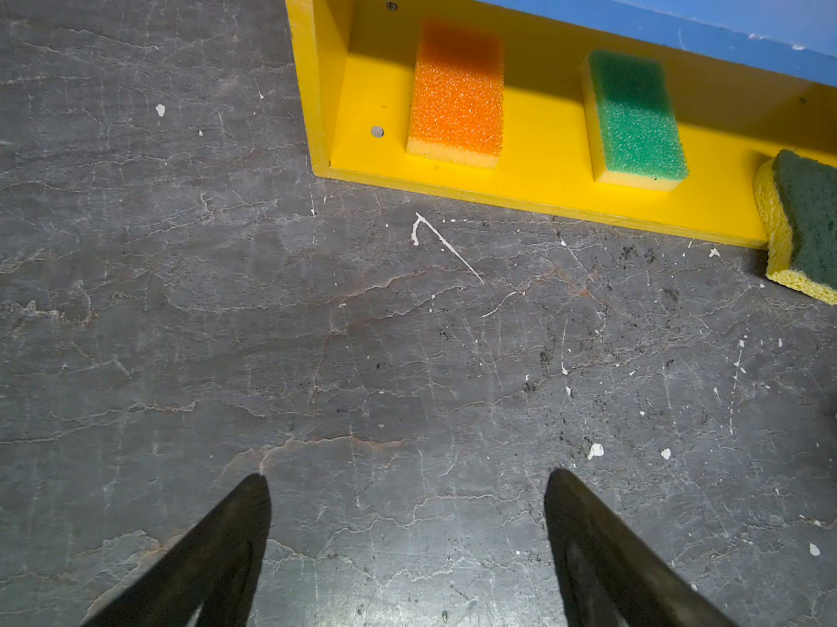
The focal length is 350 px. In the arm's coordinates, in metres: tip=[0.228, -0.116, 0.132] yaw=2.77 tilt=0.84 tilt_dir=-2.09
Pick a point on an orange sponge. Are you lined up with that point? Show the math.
Orange sponge: at (457, 109)
Spot straight below the gripper: (373, 468)
Offset right in the picture ≈ 0.053 m
Offset up in the picture ≈ 0.227 m
Picture right, in the arm's axes = (cos(yaw), sin(yaw)) = (cos(2.77), sin(2.77)) = (-0.932, 0.363)
Picture up, in the arm's axes = (-sin(yaw), cos(yaw)) = (-0.363, -0.932)
Move = offset right × picture right + offset up × picture up = 0.053 × (-0.932, 0.363) + 0.227 × (-0.363, -0.932) = (-0.132, -0.192) m
Target = tip + move = (0.228, -0.116) + (-0.132, -0.192) = (0.096, -0.308) m
Length of the move = √((-0.132)² + (-0.192)²) = 0.233 m
Lined up (within 0.02 m)? 0.233 ≥ 0.02, so no
